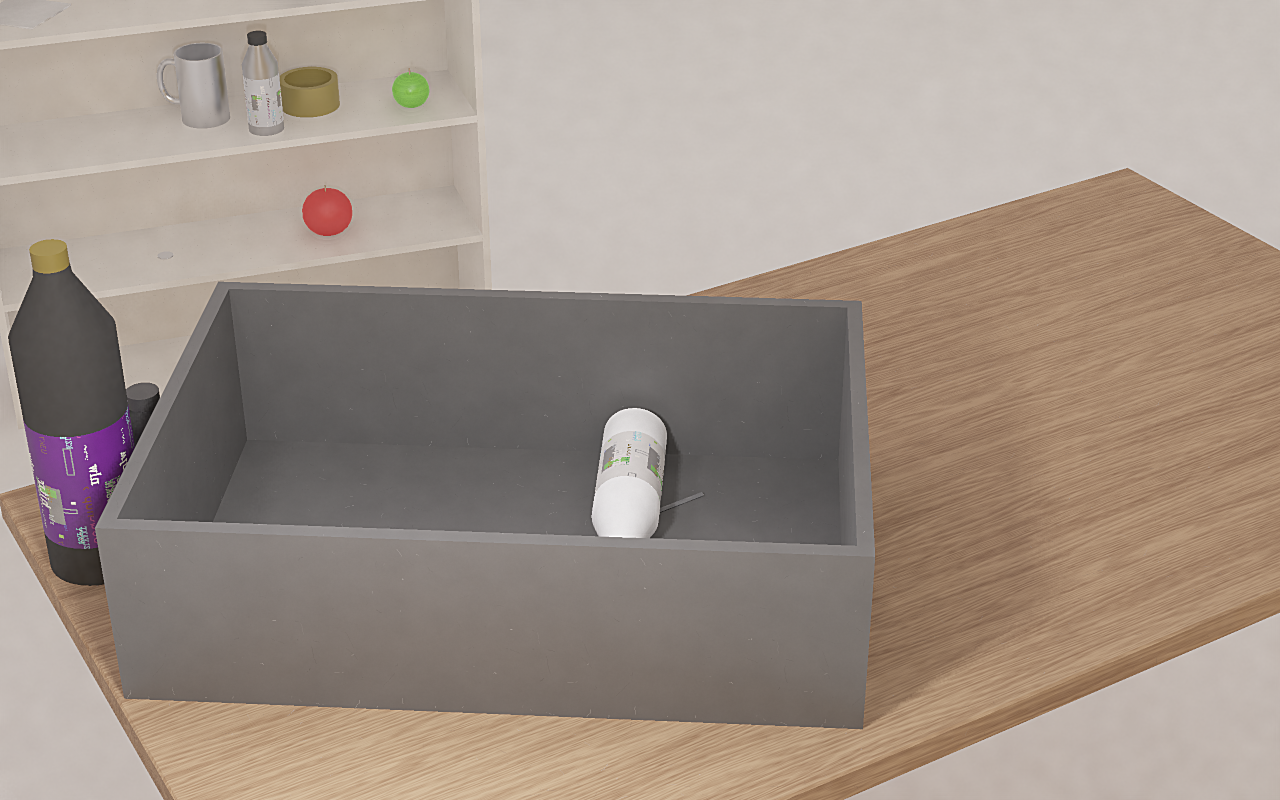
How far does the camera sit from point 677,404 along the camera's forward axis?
196.2 centimetres

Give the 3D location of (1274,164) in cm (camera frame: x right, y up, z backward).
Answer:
(128.3, 47.6, -419.0)

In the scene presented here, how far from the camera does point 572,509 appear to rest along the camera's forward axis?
1.913 m

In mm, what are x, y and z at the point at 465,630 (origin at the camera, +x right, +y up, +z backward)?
(-137, -181, -1629)

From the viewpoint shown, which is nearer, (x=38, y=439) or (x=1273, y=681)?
(x=38, y=439)

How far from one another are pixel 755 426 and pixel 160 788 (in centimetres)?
65.7

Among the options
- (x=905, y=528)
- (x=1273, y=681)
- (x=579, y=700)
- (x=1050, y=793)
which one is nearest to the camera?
(x=579, y=700)

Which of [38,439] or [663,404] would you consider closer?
[38,439]

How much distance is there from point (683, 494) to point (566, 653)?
33.4 centimetres

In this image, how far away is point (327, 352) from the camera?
1.957 meters

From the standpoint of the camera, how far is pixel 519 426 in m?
1.987

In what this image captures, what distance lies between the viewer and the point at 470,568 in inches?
62.87

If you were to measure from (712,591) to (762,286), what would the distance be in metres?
0.747

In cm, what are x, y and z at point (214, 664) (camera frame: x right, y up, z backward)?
(-34.2, -21.2, -166.4)

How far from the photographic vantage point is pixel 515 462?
1980 millimetres

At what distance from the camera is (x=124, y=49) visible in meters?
3.293

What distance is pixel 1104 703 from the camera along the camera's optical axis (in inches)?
108.85

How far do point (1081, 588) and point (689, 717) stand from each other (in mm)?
389

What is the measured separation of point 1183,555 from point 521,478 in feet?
2.003

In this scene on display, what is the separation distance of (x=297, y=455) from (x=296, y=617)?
15.02 inches

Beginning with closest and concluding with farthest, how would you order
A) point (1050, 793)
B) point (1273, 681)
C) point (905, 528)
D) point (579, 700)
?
point (579, 700) < point (905, 528) < point (1050, 793) < point (1273, 681)

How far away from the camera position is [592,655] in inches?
64.33

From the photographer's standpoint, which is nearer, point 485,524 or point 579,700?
point 579,700
